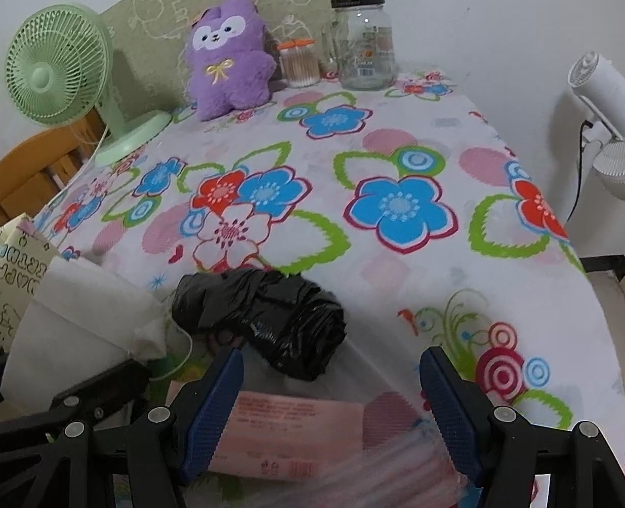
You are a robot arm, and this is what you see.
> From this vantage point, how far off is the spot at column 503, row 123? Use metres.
Around 0.529 metres.
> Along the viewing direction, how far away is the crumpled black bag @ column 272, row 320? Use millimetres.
Approximately 143 millimetres.
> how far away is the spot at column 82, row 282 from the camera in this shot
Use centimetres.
Somewhere near 12.7 centimetres.
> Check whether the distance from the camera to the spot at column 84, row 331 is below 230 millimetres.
yes
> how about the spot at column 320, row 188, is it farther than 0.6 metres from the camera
no
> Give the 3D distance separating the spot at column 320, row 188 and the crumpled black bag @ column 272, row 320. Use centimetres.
That's roughly 14.2 centimetres.
